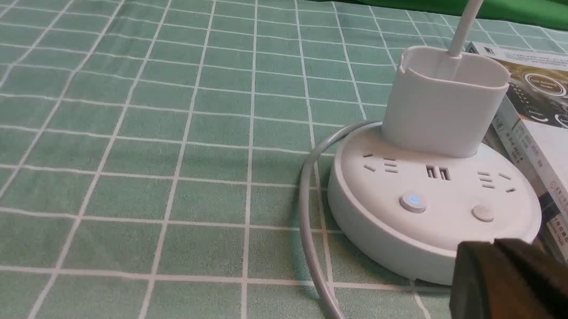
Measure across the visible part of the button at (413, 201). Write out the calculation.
Physical size ≈ 1.6 cm
Edge pixels: (401, 197), (426, 206)
Size in the image = √((426 - 401)² + (206 - 197)²) = 27 px
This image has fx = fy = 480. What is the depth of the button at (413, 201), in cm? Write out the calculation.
Depth = focal length · physical size / size in the image = 480 · 1.6 / 27 = 28.4 cm
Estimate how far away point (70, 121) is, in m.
0.37
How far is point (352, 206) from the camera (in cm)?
29.1
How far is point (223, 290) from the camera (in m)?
0.27
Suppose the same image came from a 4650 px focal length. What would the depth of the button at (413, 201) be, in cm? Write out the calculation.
Depth = focal length · physical size / size in the image = 4650 · 1.6 / 27 = 275.6 cm
